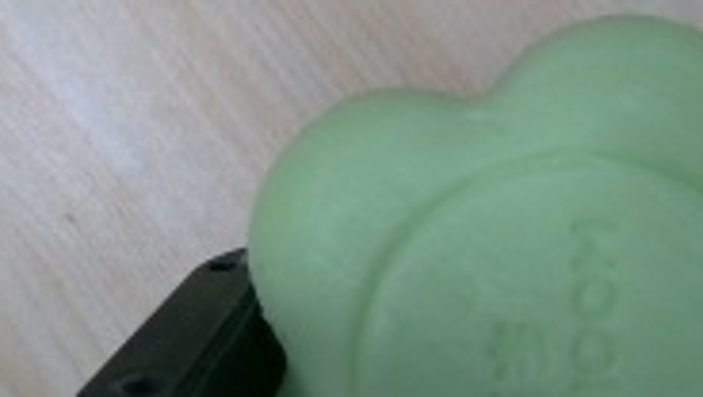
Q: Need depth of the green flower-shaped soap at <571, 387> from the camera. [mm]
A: ~66 millimeters.
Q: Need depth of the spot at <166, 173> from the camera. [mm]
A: ~152 millimeters.
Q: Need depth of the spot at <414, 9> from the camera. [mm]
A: ~144 millimeters.
